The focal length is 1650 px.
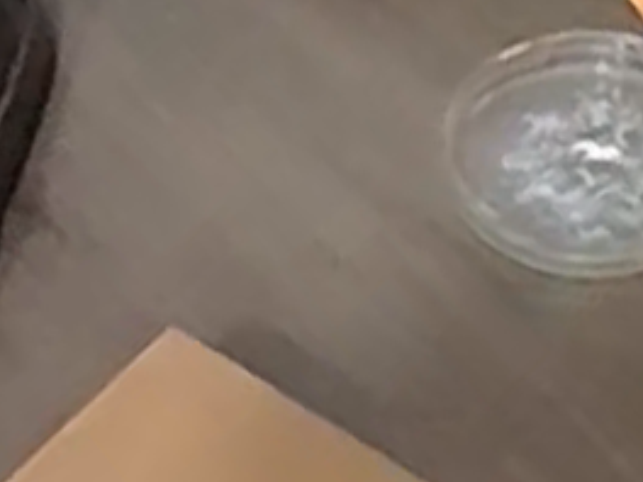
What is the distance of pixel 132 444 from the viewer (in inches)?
15.53

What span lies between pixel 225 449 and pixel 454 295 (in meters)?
0.102

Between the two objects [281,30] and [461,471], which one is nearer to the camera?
[461,471]

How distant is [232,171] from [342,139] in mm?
35

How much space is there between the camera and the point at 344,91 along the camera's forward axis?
1.726 ft

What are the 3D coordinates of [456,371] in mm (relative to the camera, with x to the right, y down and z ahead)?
(37, 36, 449)

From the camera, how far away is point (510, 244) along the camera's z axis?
0.465 m

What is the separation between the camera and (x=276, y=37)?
0.547 m

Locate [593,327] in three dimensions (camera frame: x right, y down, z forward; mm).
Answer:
(76, 24, 455)

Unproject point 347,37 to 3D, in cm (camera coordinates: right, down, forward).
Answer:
(0.9, -6.6, 54.0)

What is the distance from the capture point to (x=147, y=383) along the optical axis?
40.6 centimetres

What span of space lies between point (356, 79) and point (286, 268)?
80mm

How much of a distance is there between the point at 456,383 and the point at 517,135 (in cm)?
8.9

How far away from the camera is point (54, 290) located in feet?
1.577

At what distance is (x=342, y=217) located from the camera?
19.25 inches

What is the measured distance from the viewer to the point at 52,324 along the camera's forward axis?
47.2cm

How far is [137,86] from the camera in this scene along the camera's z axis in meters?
0.531

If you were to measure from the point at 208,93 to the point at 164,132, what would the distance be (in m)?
0.022

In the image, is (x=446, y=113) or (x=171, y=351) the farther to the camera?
(x=446, y=113)

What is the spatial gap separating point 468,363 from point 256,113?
12.0 cm
